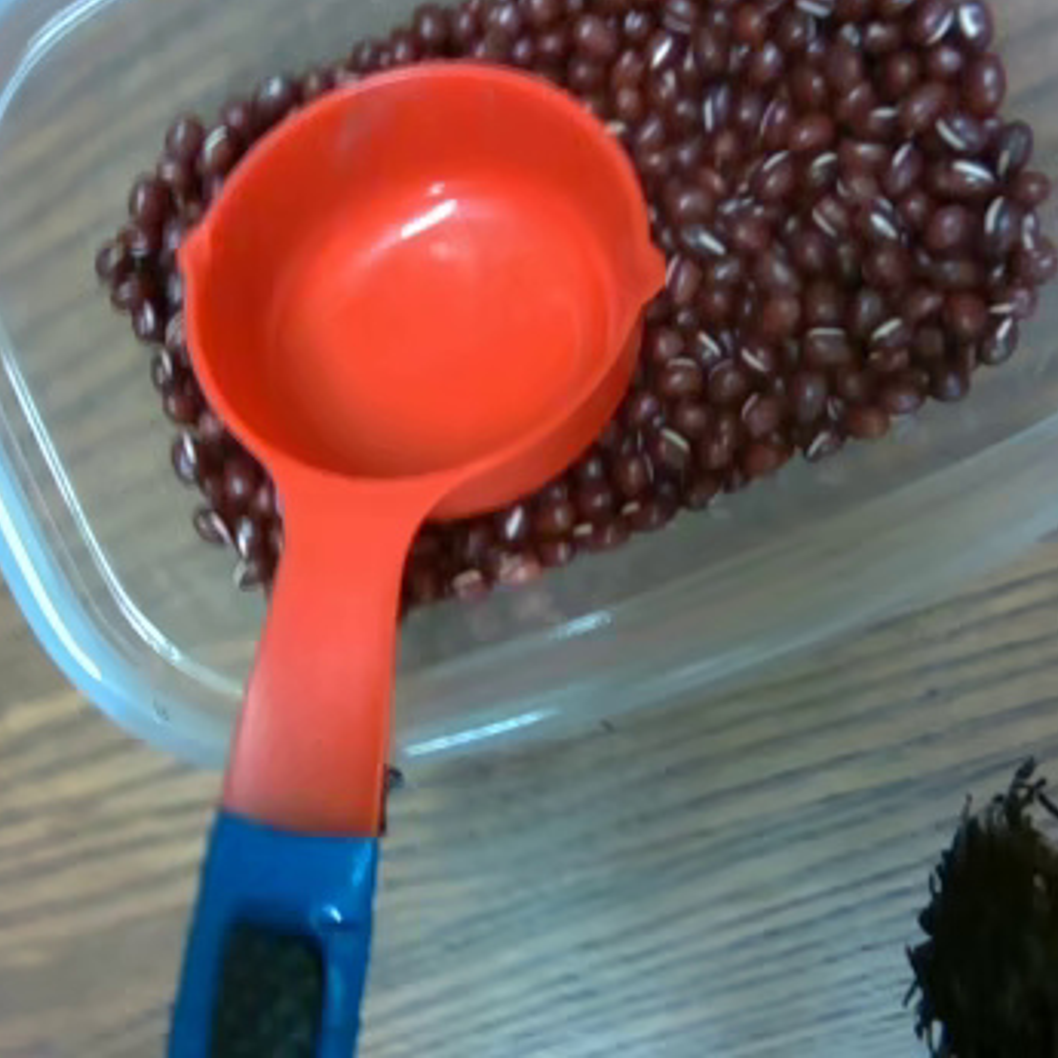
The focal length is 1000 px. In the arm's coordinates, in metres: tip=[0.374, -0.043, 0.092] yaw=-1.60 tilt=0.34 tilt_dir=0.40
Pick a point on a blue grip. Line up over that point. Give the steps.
Blue grip: pixel (289, 884)
Going straight down, the gripper lands at: (539, 620)
Offset right in the image ≈ -0.022 m
Offset up in the image ≈ -0.012 m
Image right, in the arm's axes = (cos(yaw), sin(yaw)) = (cos(-1.60), sin(-1.60)) = (-0.029, -1.000)
Image up, in the arm's axes = (-sin(yaw), cos(yaw)) = (1.000, -0.029)
Move = offset right * image right + offset up * image up = -0.022 * (-0.029, -1.000) + (-0.012) * (1.000, -0.029) = (-0.011, 0.022) m
Target = tip + move = (0.374, -0.043) + (-0.011, 0.022) = (0.363, -0.021) m
Distance to move = sqrt((-0.011)^2 + 0.022^2) = 0.025 m
Lined up already (within 0.02 m)? 0.025 >= 0.02, so no
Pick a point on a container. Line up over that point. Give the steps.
Container: pixel (72, 44)
Going straight down, the gripper lands at: (539, 620)
Offset right in the image ≈ -0.093 m
Offset up in the image ≈ 0.111 m
Image right, in the arm's axes = (cos(yaw), sin(yaw)) = (cos(-1.60), sin(-1.60)) = (-0.029, -1.000)
Image up, in the arm's axes = (-sin(yaw), cos(yaw)) = (1.000, -0.029)
Move = offset right * image right + offset up * image up = -0.093 * (-0.029, -1.000) + 0.111 * (1.000, -0.029) = (0.114, 0.090) m
Target = tip + move = (0.374, -0.043) + (0.114, 0.090) = (0.488, 0.047) m
Distance to move = sqrt(0.114^2 + 0.090^2) = 0.145 m
Lined up already (within 0.02 m)? 0.145 >= 0.02, so no
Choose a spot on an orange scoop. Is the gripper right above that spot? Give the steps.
Orange scoop: pixel (424, 271)
Going straight down, the gripper lands at: (539, 620)
Offset right in the image ≈ -0.017 m
Offset up in the image ≈ 0.064 m
Image right, in the arm's axes = (cos(yaw), sin(yaw)) = (cos(-1.60), sin(-1.60)) = (-0.029, -1.000)
Image up, in the arm's axes = (-sin(yaw), cos(yaw)) = (1.000, -0.029)
Move = offset right * image right + offset up * image up = -0.017 * (-0.029, -1.000) + 0.064 * (1.000, -0.029) = (0.064, 0.015) m
Target = tip + move = (0.374, -0.043) + (0.064, 0.015) = (0.438, -0.028) m
Distance to move = sqrt(0.064^2 + 0.015^2) = 0.066 m
Lined up (within 0.02 m)? 0.066 >= 0.02, so no
